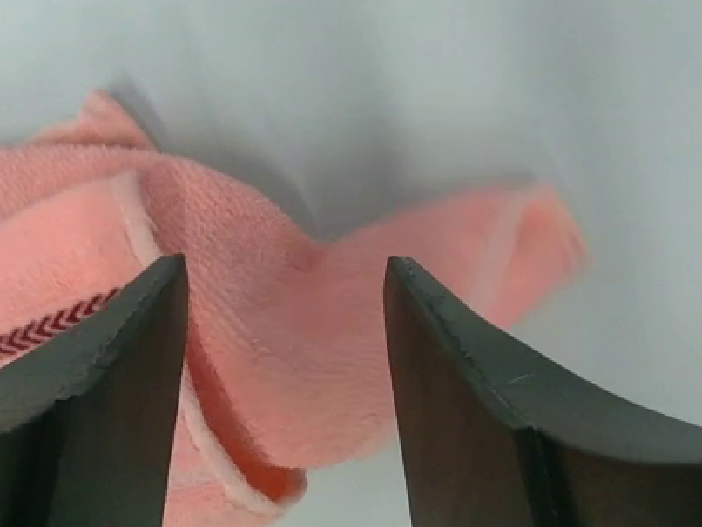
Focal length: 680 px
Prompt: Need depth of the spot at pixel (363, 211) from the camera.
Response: Somewhere near 260 millimetres.

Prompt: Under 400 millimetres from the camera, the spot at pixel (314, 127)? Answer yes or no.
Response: Yes

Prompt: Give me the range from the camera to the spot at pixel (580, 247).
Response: I'd say 240 millimetres.

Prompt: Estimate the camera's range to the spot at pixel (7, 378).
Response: About 83 millimetres.

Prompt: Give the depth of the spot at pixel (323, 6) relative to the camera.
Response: That's 267 millimetres.

